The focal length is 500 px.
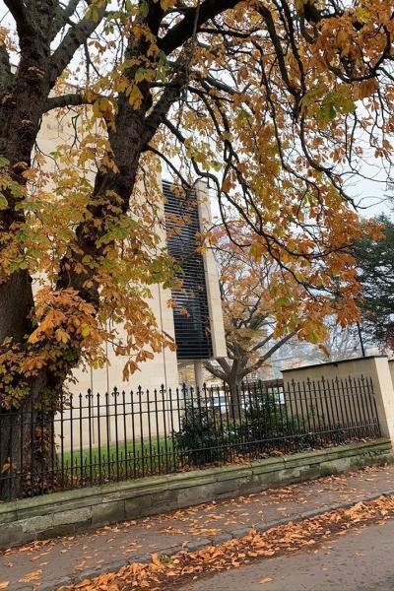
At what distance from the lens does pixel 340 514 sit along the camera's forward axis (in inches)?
267

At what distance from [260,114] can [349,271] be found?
299 centimetres

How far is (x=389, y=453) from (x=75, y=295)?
780 centimetres

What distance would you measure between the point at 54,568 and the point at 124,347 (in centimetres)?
274

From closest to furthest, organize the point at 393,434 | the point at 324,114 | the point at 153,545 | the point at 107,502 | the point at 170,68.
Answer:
the point at 324,114 < the point at 153,545 < the point at 107,502 < the point at 170,68 < the point at 393,434

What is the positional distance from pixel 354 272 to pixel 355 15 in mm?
3793

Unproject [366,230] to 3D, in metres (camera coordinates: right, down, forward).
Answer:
(2.89, -1.10, 8.51)

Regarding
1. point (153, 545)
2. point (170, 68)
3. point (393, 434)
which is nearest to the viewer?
point (153, 545)

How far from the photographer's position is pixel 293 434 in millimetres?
9766

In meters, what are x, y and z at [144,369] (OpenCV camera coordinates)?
(-1.89, 2.67, 17.97)

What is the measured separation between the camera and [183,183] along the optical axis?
1019 centimetres

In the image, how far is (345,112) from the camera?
14.8 ft

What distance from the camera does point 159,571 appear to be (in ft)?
16.5

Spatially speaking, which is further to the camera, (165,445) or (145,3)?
(165,445)

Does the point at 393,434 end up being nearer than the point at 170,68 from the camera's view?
No

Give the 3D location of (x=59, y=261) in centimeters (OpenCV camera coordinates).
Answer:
(-208, -51, 757)

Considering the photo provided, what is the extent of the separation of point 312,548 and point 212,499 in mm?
2574

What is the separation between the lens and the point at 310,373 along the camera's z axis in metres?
12.6

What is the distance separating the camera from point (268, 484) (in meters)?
8.48

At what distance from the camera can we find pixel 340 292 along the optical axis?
7.86 meters

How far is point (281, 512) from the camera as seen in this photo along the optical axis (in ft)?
22.5

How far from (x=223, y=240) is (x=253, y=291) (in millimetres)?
3860
